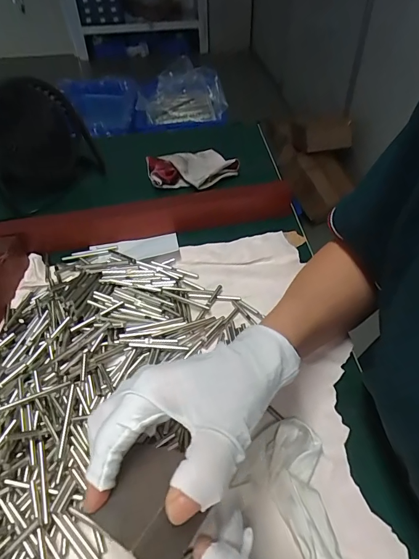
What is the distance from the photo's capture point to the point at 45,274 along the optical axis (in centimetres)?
41.9

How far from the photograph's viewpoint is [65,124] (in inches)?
21.09

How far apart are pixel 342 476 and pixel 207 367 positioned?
0.136 m

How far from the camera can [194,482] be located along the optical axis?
0.597 feet

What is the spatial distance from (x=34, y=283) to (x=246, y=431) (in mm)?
303

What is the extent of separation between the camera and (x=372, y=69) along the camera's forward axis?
143.1 centimetres

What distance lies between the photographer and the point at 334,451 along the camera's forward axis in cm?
28.1

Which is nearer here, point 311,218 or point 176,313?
point 176,313

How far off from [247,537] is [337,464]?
98 millimetres

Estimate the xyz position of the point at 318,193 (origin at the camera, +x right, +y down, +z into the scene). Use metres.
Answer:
(0.448, -0.352, 1.575)

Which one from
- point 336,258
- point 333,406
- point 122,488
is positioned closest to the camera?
point 122,488

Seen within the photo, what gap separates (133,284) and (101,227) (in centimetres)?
10.0

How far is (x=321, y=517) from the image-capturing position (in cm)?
23.6

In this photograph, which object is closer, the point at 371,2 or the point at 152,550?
the point at 152,550

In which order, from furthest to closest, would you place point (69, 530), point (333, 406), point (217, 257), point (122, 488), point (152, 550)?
point (217, 257) > point (333, 406) > point (69, 530) > point (122, 488) > point (152, 550)

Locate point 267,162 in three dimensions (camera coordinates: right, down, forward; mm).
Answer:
(84, -170, 561)

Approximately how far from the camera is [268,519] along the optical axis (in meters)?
0.251

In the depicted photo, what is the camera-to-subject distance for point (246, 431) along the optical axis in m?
0.205

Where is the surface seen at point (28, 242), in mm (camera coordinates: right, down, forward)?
(-203, -41, 430)

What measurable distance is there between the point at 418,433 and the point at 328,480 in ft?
0.338

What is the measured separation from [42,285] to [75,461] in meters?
0.200

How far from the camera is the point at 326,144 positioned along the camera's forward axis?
154.9cm

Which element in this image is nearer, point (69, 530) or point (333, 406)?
point (69, 530)
